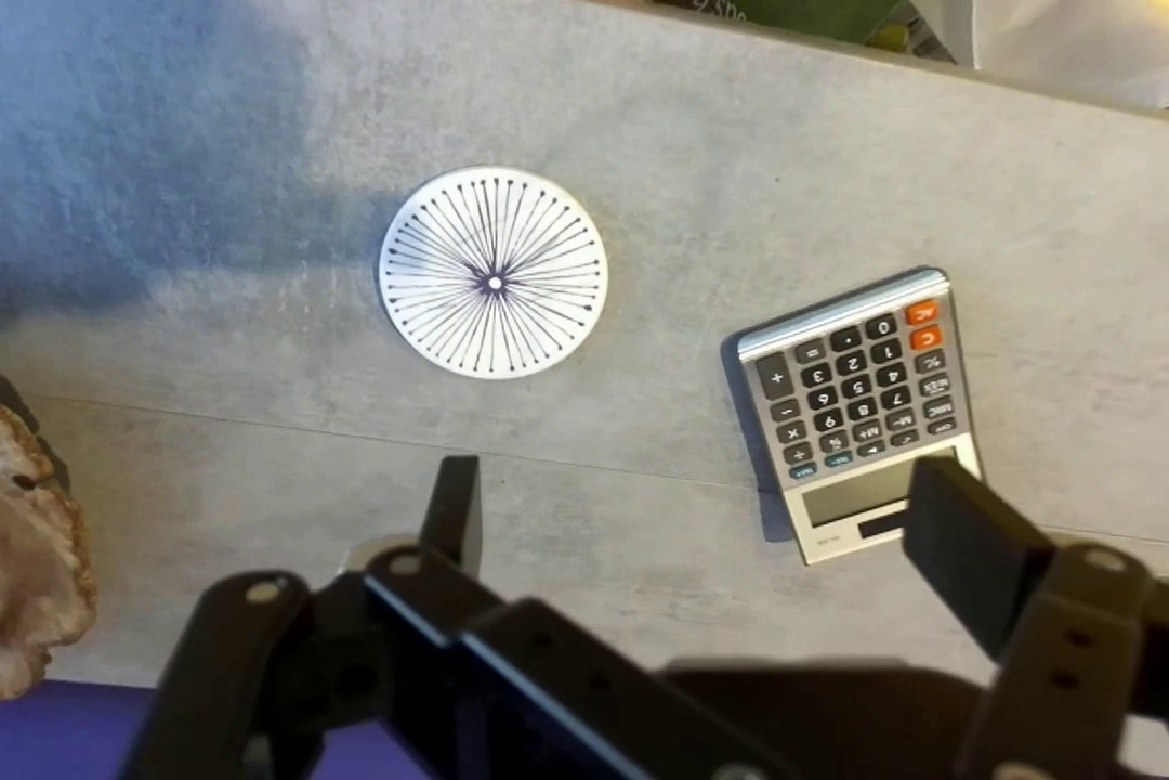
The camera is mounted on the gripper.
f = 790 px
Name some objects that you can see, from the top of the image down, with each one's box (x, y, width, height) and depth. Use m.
1. round white coaster: [379, 167, 228, 212], 0.362 m
2. silver calculator: [737, 268, 245, 296], 0.392 m

